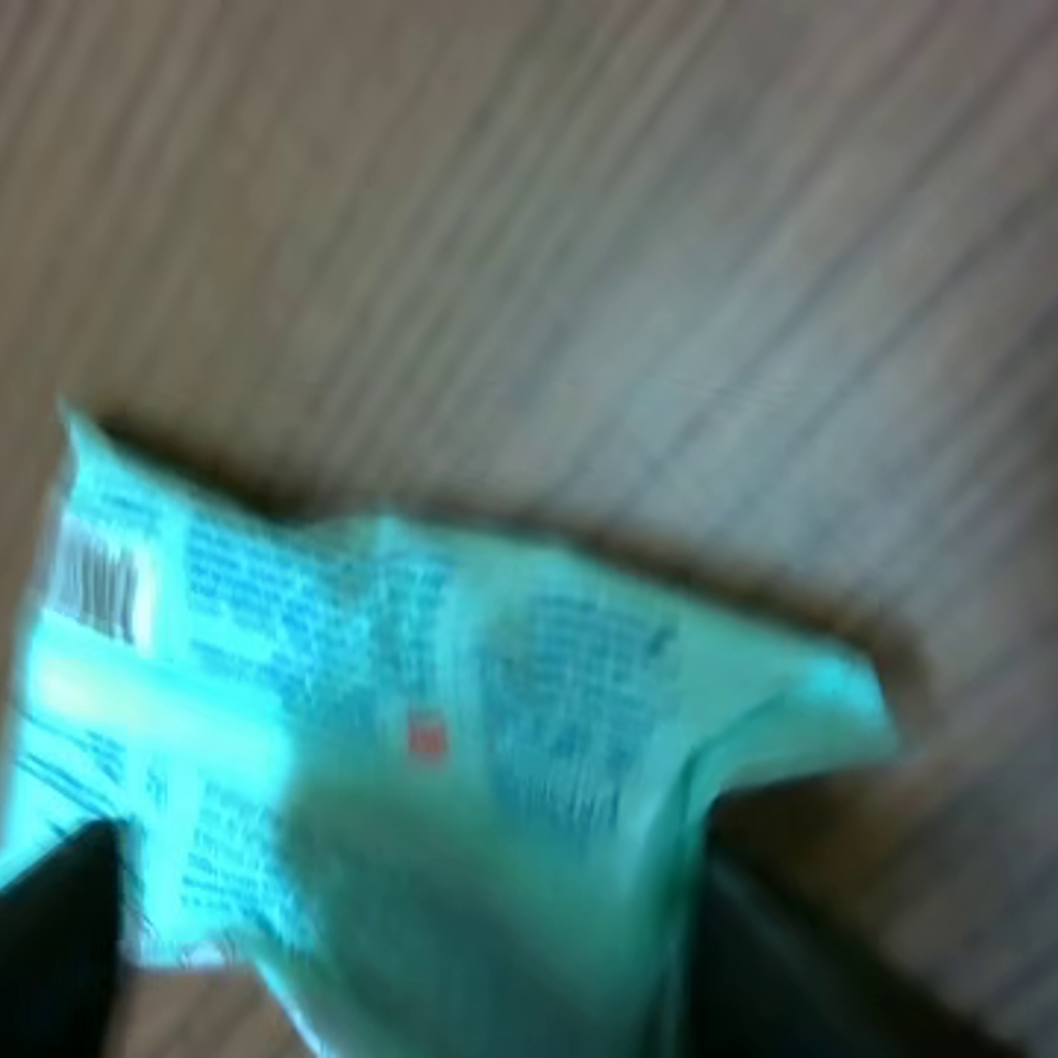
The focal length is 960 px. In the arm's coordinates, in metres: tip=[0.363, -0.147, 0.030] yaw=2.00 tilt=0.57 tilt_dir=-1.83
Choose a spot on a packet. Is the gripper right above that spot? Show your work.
Packet: pixel (412, 724)
Where the gripper would land: (472, 809)
Offset right in the picture ≈ -0.009 m
Offset up in the picture ≈ 0.009 m
Picture right, in the arm's axes = (cos(yaw), sin(yaw)) = (cos(2.00), sin(2.00)) = (-0.416, 0.909)
Picture up, in the arm's axes = (-sin(yaw), cos(yaw)) = (-0.909, -0.416)
Move = offset right × picture right + offset up × picture up = -0.009 × (-0.416, 0.909) + 0.009 × (-0.909, -0.416) = (-0.004, -0.012) m
Goal = tip + move = (0.363, -0.147) + (-0.004, -0.012) = (0.359, -0.159) m
Length of the move = √((-0.004)² + (-0.012)²) = 0.013 m
Lined up (within 0.02 m)? 0.013 < 0.02, so yes
